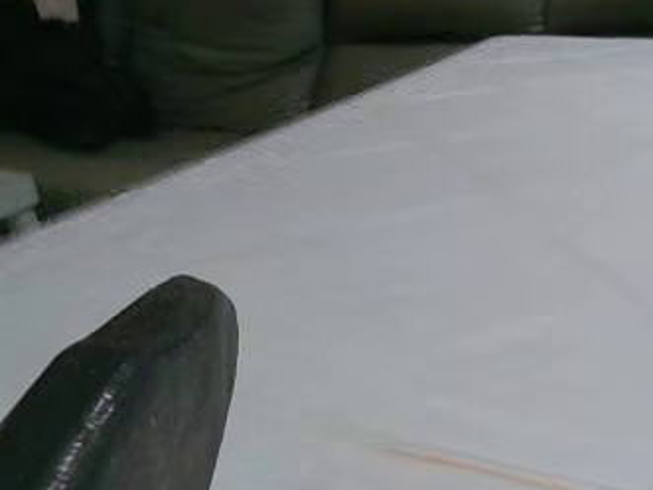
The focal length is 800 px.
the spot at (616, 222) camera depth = 12in.
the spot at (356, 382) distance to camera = 8in.
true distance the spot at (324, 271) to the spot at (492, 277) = 2in.
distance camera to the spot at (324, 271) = 11in.
